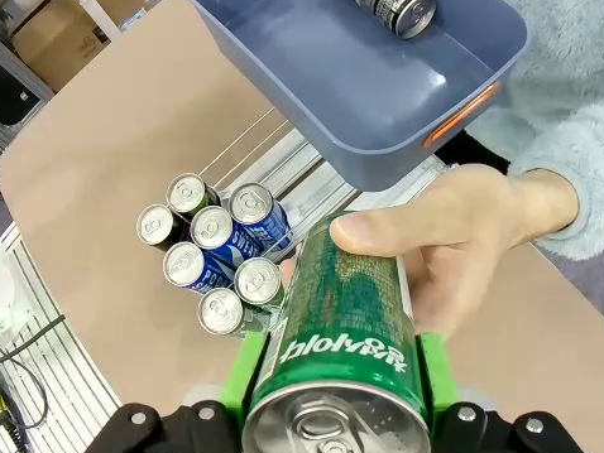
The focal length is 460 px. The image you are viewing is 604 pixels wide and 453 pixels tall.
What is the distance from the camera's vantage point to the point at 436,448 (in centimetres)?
8.9

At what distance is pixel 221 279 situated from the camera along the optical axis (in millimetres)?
548

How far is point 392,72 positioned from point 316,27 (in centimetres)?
9.7

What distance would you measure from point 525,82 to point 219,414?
531mm

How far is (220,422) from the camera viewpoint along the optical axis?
10.0cm

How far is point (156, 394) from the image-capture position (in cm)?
61.8

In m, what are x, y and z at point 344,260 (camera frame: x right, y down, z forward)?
(0.015, 0.012, 0.160)

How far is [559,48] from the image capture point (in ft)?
1.359

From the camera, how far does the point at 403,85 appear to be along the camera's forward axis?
411mm

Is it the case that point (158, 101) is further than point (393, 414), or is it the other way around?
point (158, 101)

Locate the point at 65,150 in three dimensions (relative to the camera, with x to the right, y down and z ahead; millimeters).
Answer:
(-448, -142, 772)

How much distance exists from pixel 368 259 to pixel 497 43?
31.8 cm

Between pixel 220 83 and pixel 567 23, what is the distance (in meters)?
0.551

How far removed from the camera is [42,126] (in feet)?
2.628

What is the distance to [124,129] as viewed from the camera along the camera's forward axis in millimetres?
757

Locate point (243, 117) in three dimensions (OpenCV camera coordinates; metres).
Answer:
(-0.096, -0.175, 0.716)

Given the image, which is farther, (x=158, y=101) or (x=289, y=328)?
(x=158, y=101)

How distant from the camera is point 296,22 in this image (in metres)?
0.448

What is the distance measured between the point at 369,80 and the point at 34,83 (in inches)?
69.69

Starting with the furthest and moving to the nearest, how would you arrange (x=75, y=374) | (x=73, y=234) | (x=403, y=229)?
(x=75, y=374)
(x=73, y=234)
(x=403, y=229)

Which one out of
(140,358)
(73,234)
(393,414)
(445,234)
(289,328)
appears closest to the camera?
(393,414)

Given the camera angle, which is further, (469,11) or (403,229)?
(469,11)

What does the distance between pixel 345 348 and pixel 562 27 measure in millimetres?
458
